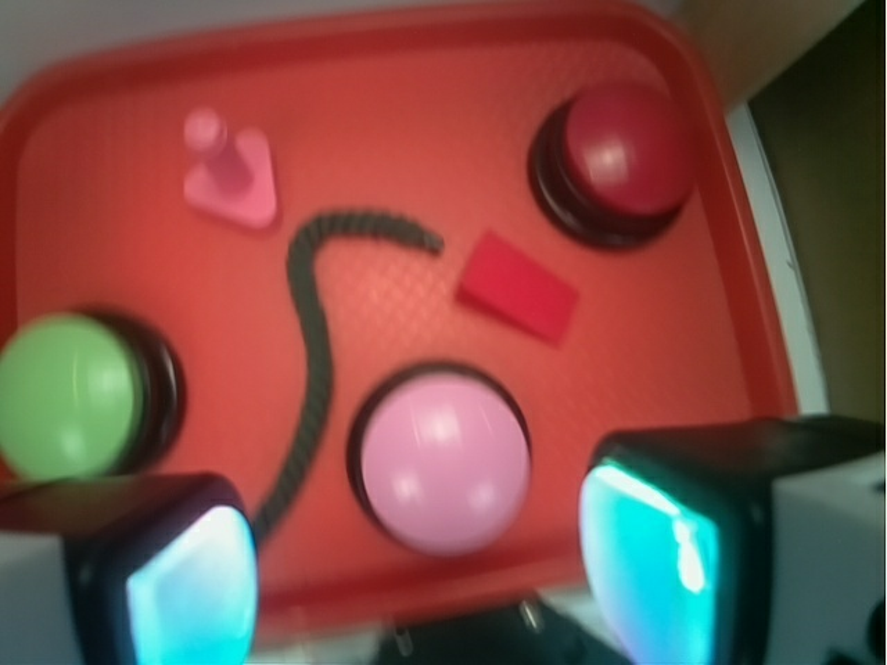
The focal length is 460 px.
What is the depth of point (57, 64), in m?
0.232
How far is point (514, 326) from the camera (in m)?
0.231
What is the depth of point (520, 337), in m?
0.233
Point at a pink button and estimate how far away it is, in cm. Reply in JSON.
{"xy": [445, 453], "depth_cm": 18.9}
